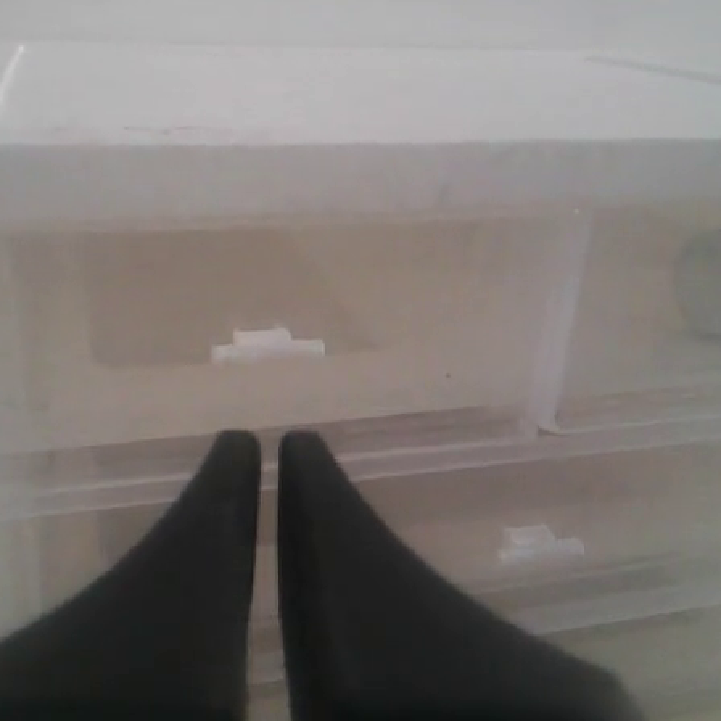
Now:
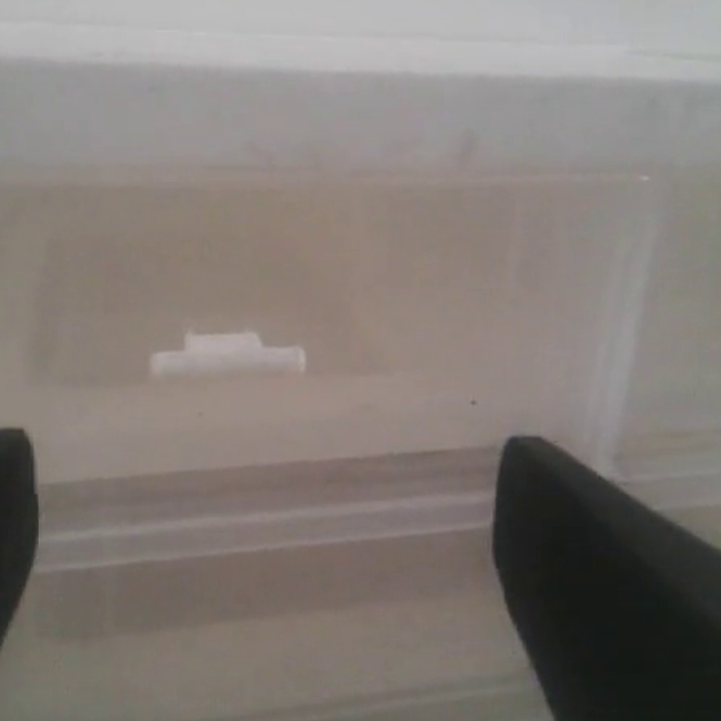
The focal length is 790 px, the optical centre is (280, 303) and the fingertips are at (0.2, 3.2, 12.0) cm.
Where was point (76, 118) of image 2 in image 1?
[161, 184]
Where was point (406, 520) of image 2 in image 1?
[396, 465]
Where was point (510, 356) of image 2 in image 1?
[477, 340]
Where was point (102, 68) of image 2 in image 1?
[179, 149]
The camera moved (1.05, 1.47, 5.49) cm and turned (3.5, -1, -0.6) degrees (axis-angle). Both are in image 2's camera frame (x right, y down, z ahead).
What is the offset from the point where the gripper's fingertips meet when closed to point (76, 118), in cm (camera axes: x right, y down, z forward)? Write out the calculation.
In image 1: (161, 184)
Lens distortion: small
Without the rotation = (161, 184) rotated by (-3.5, 1, 0.6) degrees = (177, 232)
Disparity in y = 232 - 118 = 114 px
Pixels from centre = 232 - 303 = -71 px
Depth = (focal length * move down - pixels from centre * move ahead) / disparity = (790 * 1.47 - (-71) * 5.49) / 114 = (1161.3 - (-389.79)) / 114 = 1551.09 / 114 = 13.6 cm
Right of the camera = (x - centre x) * depth / focal length = (76 - 280) * 13.6 / 790 = -3.5 cm
Down from the camera = (y - centre y) * depth / focal length = (118 - 303) * 13.6 / 790 = -3.2 cm
Offset = (right, down, depth) - fingertips = (-3.5, -3.2, 13.6) - (0.2, 3.2, 12.0) = (-3.7, -6.4, 1.6) cm
Between the fingers? no
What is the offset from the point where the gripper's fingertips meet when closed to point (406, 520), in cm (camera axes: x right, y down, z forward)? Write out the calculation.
In image 1: (396, 465)
Lens distortion: small
Without the rotation = (396, 465) rotated by (-3.5, 1, 0.6) degrees = (410, 518)
Disparity in x = 410 - 406 = 4 px, too small to triangulate
Estimated depth ~ 18.2 cm
Right of the camera = (x - centre x) * depth / focal length = (406 - 280) * 18.2 / 790 = 2.9 cm
Down from the camera = (y - centre y) * depth / focal length = (520 - 303) * 18.2 / 790 = 5.0 cm
Offset = (right, down, depth) - fingertips = (2.9, 5.0, 18.2) - (0.2, 3.2, 12.0) = (2.7, 1.8, 6.2) cm
Between the fingers? no
